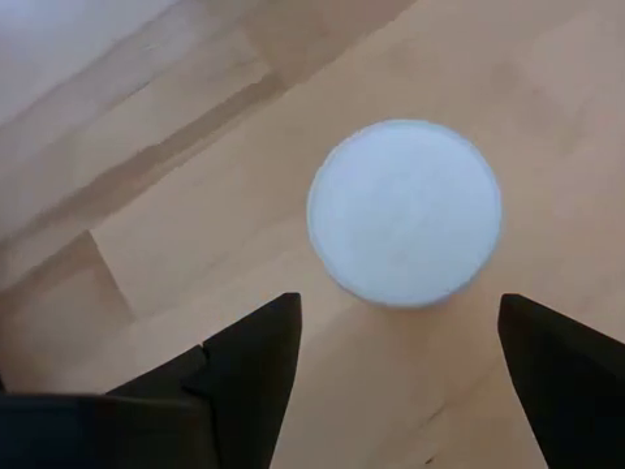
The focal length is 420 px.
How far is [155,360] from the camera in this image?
0.550ft

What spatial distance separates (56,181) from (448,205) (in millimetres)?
177

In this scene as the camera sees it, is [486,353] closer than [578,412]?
No

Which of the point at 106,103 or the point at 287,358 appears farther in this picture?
the point at 106,103

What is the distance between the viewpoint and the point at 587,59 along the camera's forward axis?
169mm

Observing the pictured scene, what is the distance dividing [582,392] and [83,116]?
22.1 cm

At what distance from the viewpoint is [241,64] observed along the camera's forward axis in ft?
0.651

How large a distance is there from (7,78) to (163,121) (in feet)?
0.291

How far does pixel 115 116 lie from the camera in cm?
20.2

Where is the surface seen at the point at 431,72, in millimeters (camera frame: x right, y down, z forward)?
(52, -71, 181)

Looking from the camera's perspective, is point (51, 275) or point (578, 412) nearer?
point (578, 412)

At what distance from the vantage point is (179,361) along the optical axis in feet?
0.228

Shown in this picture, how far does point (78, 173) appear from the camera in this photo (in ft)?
0.646

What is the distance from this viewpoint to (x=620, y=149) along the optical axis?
0.515ft

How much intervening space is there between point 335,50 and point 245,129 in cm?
5.5

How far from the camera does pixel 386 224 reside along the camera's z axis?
0.338 feet

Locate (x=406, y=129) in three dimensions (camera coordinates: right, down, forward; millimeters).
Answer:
(24, -27, 107)

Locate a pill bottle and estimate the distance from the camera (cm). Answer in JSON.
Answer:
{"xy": [404, 213], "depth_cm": 10.3}
